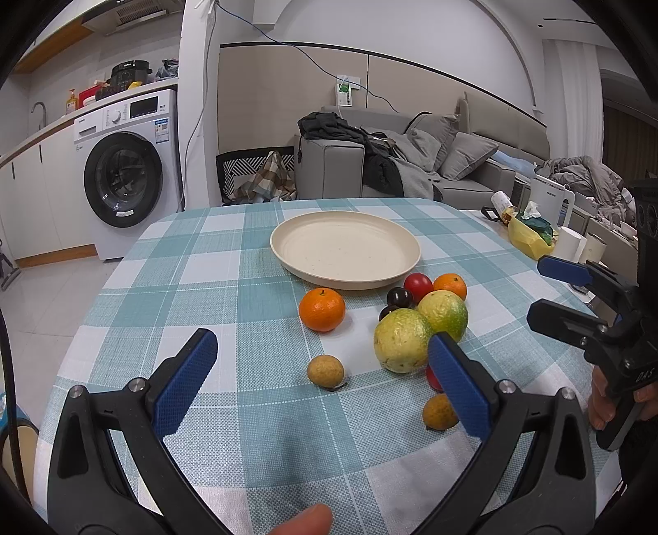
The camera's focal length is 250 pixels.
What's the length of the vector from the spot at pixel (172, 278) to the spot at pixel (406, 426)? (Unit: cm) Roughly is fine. Around 34 cm.
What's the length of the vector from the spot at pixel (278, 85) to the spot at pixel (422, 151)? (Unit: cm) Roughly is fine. Around 109 cm.
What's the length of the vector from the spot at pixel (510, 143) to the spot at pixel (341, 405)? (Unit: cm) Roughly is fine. Around 314 cm.
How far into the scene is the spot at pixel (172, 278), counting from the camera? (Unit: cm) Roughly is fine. Around 32 cm.
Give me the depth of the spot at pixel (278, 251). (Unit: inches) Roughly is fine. 14 in or so.
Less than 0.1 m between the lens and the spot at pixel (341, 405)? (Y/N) N
